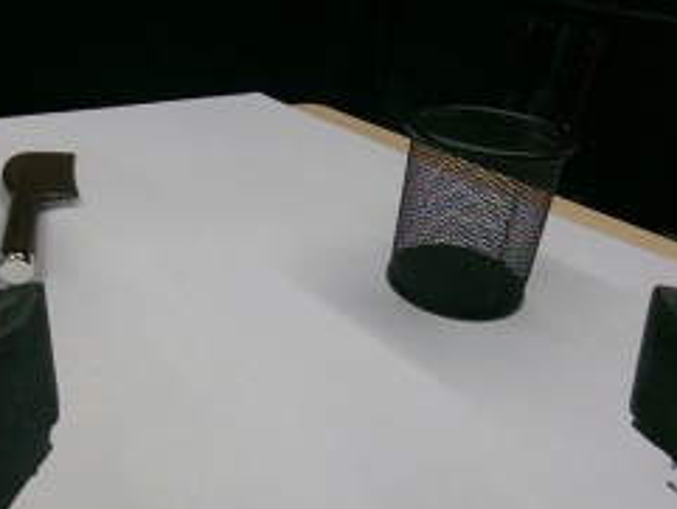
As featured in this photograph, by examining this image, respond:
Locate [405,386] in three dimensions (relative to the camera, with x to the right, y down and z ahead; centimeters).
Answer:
(3.1, 6.2, 29.1)

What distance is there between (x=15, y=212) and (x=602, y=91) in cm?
186.5

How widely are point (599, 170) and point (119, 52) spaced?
4.776ft

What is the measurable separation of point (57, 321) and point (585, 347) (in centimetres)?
27.9

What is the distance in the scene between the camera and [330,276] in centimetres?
37.6

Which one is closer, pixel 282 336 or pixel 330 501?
pixel 330 501

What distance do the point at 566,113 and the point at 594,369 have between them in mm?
1872

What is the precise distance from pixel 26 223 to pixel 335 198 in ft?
0.75

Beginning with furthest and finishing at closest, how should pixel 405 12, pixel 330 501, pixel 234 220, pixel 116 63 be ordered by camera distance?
pixel 405 12 > pixel 116 63 > pixel 234 220 > pixel 330 501

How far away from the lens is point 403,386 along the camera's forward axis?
29.0 cm

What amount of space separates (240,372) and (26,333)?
214 millimetres

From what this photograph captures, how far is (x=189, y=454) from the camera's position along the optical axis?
0.24 metres

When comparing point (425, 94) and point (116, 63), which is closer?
point (116, 63)

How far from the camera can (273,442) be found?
24.7 centimetres

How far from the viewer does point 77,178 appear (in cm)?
47.1

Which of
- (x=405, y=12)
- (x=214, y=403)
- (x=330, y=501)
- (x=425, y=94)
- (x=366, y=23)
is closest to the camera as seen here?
(x=330, y=501)

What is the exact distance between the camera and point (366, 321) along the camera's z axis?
1.101ft

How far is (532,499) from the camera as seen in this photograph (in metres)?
0.24

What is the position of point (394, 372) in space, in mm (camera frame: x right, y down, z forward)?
(27, 57, 298)

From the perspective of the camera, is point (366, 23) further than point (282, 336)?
Yes

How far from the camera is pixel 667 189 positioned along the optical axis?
173.4 centimetres

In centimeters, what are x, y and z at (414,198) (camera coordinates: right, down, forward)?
(4.1, -3.1, 34.6)

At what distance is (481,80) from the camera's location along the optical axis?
186.8 centimetres
